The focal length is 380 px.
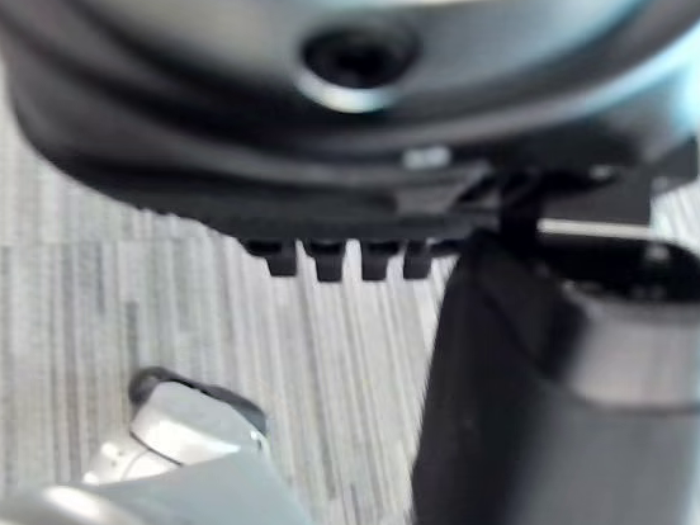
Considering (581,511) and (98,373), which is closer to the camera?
(581,511)

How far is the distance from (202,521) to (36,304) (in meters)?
0.452

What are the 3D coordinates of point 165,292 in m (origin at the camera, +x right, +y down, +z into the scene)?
(-0.266, 0.046, 0.546)

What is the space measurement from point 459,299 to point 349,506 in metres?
0.594

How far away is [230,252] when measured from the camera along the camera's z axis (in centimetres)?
59.4

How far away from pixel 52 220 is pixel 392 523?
2.167 ft

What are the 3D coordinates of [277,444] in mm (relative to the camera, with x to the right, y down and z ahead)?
(-107, 270, 527)

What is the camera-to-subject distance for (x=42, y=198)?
534 mm

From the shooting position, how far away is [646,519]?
0.043m

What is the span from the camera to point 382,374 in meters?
0.612

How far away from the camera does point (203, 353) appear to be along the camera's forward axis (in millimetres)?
536

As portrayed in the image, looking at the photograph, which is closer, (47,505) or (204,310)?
(47,505)

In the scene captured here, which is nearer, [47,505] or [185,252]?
[47,505]

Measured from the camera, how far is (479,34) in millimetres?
44

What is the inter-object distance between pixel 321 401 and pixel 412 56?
0.578 m

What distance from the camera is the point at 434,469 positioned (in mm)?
67

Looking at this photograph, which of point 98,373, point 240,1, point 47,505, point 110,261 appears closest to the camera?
point 240,1

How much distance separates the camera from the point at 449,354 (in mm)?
63

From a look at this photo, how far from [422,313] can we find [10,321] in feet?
1.956

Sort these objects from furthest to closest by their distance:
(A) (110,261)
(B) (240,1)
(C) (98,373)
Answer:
(A) (110,261) → (C) (98,373) → (B) (240,1)

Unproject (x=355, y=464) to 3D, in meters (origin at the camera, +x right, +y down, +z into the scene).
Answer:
(0.009, 0.317, 0.552)

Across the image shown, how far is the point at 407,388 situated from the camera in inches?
24.33

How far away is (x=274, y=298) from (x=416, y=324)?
25.5 centimetres
